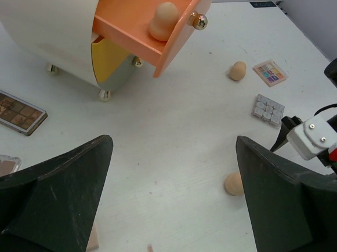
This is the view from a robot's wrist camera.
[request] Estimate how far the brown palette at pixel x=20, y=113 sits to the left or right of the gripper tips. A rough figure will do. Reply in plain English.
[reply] About 283 millimetres left.
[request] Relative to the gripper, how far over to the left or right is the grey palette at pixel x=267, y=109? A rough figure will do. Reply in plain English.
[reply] 205 millimetres right.
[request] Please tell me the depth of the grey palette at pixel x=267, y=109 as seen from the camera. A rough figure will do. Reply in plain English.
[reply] Its depth is about 530 millimetres.
